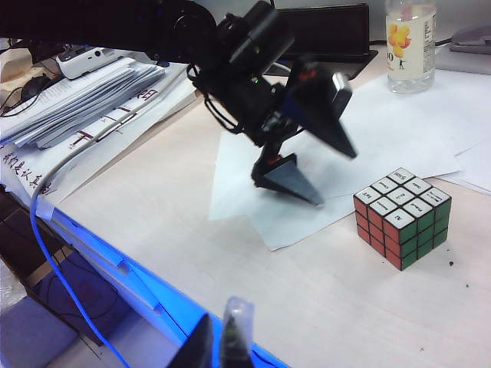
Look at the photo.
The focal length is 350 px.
If the robot collected items in top-down order as shown in the photo, which of the bottle near (x=410, y=18) or the cube near (x=403, y=212) would be collected earlier?

The bottle

To retreat from the cube near (x=403, y=212), should a gripper at the image's centre head left or right in the picture?

Left

If a photographer sorted just the bottle near (x=410, y=18) and the cube near (x=403, y=212) into near and far layers, would the cube near (x=403, y=212) go in the foreground or the background?

The foreground

If a point cloud filter discards everything nearer than a cutoff distance, which of the cube near (x=403, y=212) or the bottle near (x=410, y=18) could survive while the other is cut?

The bottle

To drag the bottle near (x=410, y=18) toward the centre of the photo, which way should it be pulled, left or right?

Left

Would the bottle near (x=410, y=18) be left of centre in a horizontally flipped copy of this image?

Yes

